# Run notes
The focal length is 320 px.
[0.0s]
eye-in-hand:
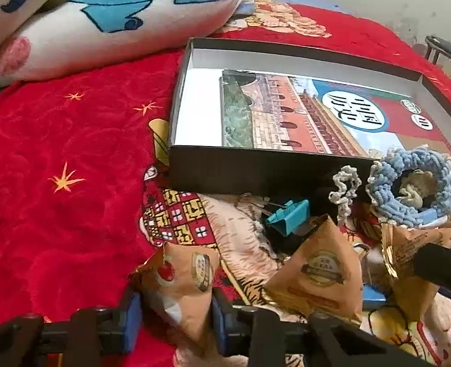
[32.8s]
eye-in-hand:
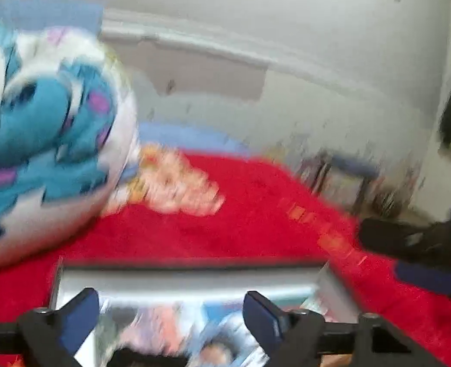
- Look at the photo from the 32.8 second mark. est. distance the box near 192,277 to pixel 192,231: 13.5 cm.
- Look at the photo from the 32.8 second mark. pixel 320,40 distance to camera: 150.3 cm.
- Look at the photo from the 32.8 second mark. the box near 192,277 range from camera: 33.6 cm.
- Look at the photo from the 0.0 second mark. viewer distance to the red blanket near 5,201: 18.5 cm.
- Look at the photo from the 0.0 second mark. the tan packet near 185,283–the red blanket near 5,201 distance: 15.0 cm.
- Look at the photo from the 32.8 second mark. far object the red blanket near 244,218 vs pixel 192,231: The red blanket near 244,218.
